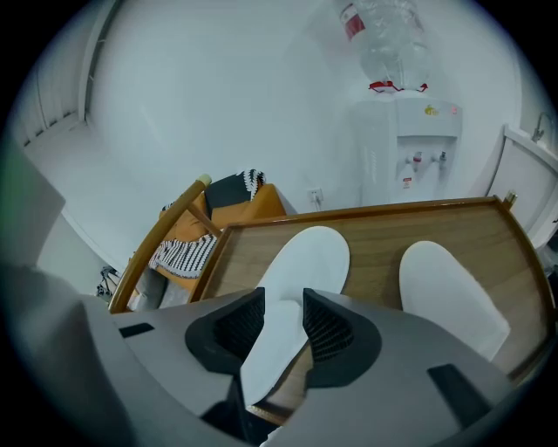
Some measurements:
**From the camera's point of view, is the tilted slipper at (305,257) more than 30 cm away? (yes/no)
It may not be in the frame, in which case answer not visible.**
No.

